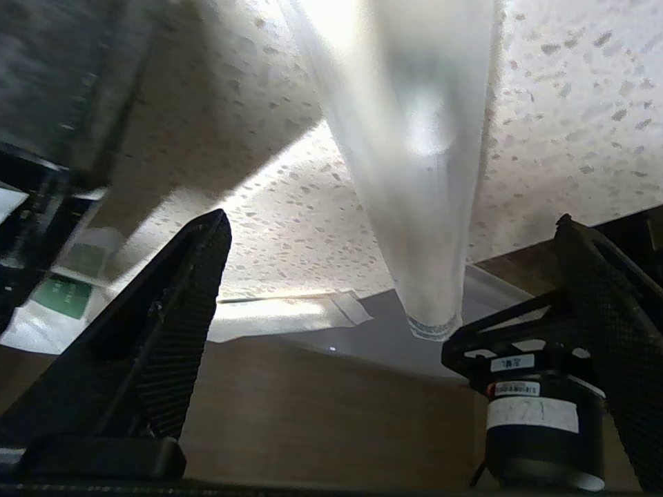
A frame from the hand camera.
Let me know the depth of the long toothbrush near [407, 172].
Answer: 12.0 centimetres
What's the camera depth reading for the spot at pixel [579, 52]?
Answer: 8.8 centimetres
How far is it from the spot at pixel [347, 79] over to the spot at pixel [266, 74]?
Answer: 1.9 centimetres
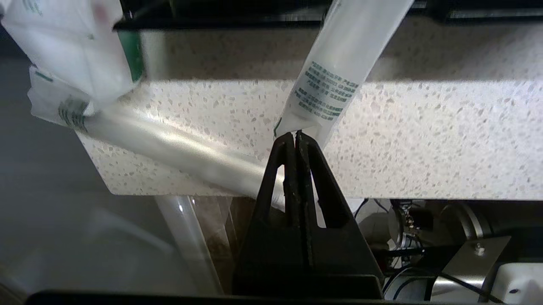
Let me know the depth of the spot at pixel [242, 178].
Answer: 20.7 centimetres
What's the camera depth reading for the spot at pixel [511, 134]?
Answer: 17.6 centimetres
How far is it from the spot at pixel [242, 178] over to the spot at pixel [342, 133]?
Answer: 8.0 centimetres
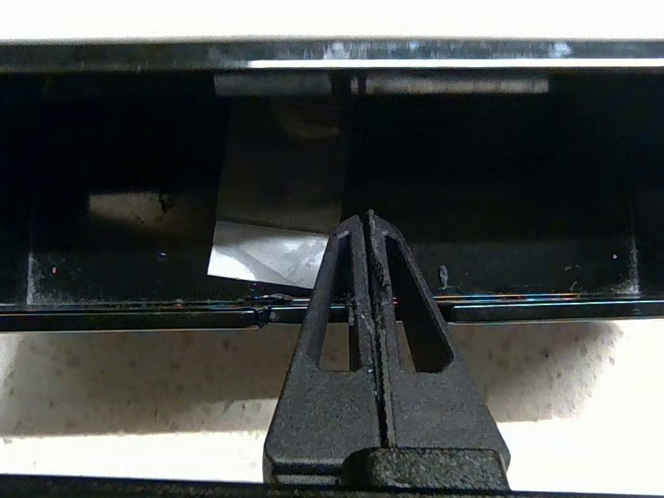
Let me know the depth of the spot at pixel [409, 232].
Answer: 17.1 centimetres
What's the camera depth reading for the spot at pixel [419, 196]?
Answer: 17.3 centimetres
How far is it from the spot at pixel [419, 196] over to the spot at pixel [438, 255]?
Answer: 2.4 centimetres
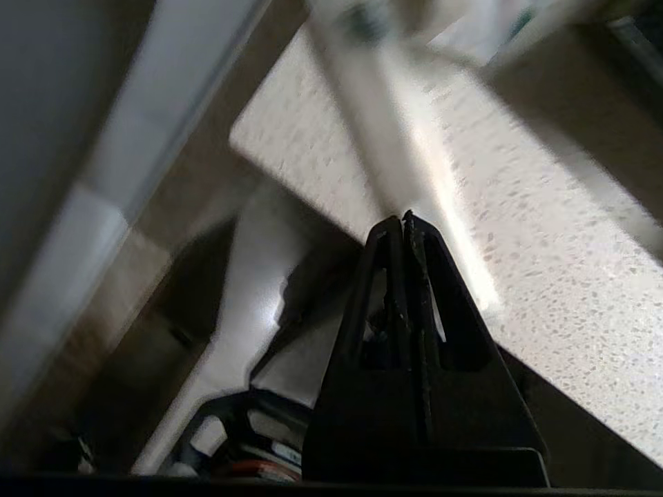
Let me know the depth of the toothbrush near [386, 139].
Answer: 23.2 centimetres
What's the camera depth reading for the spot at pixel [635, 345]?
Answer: 26.4 centimetres
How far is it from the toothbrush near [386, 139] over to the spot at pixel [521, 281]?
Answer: 11.7 centimetres
